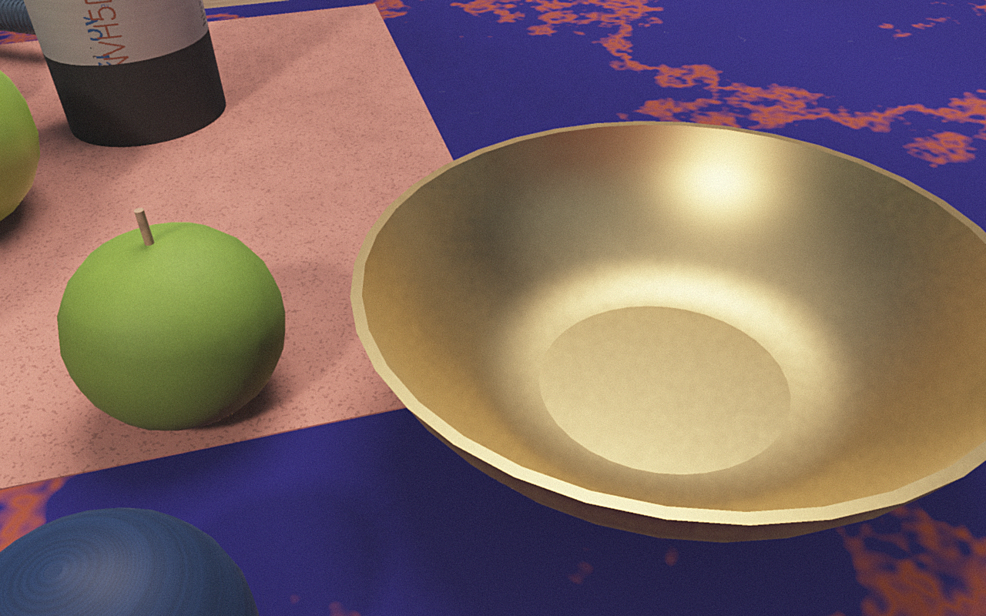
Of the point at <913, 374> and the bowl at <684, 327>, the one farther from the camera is the bowl at <684, 327>.
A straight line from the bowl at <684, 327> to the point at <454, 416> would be 9.3 centimeters long.
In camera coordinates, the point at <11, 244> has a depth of 32.9 centimeters.
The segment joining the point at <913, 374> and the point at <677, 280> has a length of 8.3 centimeters.
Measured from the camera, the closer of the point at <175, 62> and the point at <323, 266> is the point at <323, 266>.
